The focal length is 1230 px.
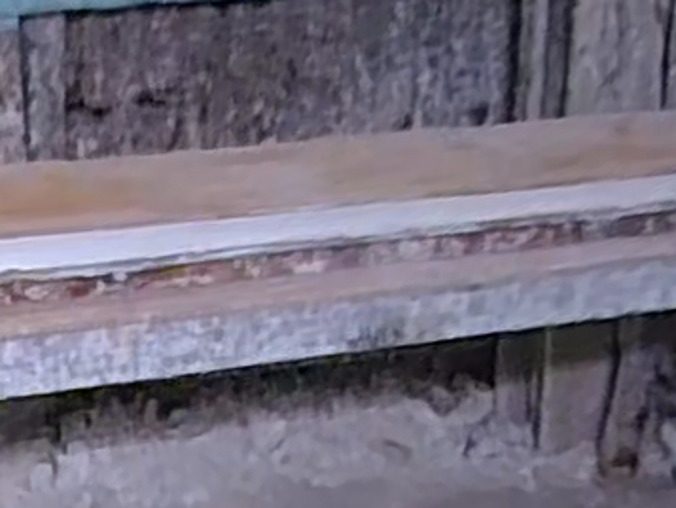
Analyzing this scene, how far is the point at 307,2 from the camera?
253.4 cm

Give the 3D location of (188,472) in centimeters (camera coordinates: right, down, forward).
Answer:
(-31.4, 46.2, 257.0)

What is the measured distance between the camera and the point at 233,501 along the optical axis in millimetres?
2514

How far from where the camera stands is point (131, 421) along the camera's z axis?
8.732 ft

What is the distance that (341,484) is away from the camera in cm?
258.6

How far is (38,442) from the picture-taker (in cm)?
254.2

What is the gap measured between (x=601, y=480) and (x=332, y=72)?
1067 mm

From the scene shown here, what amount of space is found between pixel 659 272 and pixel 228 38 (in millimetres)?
1022

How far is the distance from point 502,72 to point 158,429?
1070 millimetres

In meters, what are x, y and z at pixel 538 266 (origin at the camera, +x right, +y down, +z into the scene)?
(0.266, 0.020, 1.740)

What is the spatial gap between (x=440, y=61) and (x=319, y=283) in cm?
128.1

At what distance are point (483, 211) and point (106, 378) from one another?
0.555 meters

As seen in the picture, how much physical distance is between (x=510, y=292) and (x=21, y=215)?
68.7cm

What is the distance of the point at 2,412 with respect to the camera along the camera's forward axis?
2508 millimetres

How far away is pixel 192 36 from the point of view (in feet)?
7.974

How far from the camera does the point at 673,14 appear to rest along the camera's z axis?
2.631 metres

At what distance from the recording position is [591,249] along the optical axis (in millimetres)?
1768

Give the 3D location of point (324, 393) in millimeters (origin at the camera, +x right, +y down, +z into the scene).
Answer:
(-32, 318, 2830)
